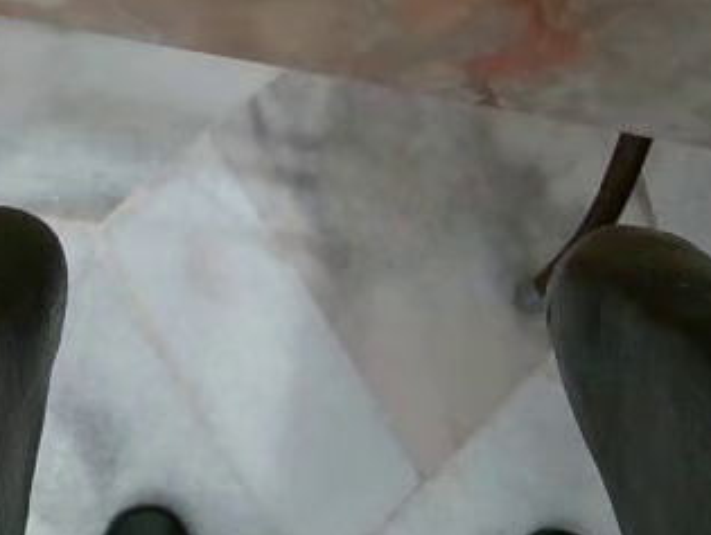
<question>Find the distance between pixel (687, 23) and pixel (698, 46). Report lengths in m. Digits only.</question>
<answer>0.02</answer>
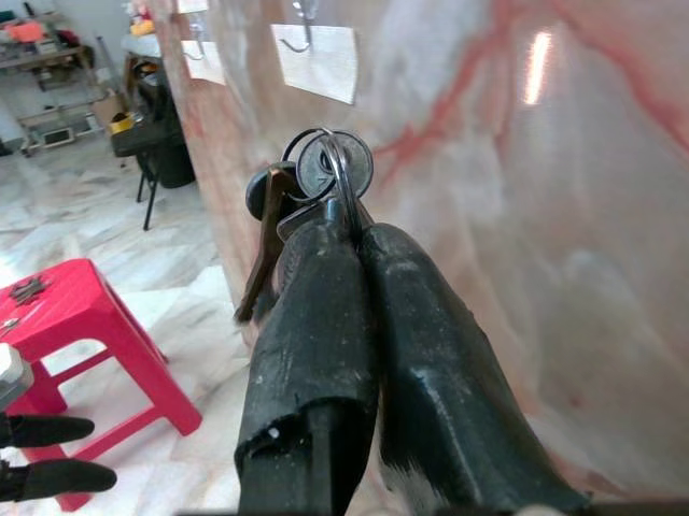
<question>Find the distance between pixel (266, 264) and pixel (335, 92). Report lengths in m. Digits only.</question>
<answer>0.13</answer>
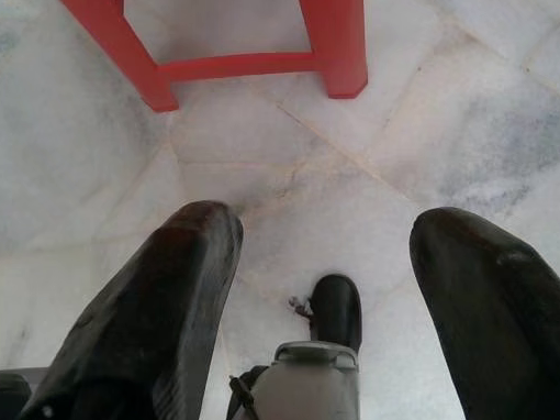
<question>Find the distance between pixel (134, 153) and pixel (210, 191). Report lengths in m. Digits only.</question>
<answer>0.14</answer>
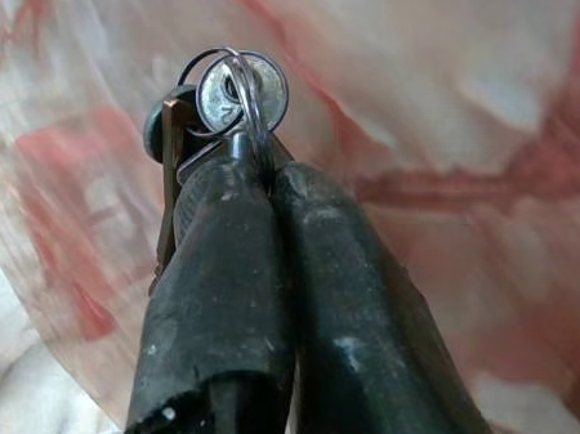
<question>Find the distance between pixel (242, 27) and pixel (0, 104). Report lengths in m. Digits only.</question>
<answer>0.27</answer>
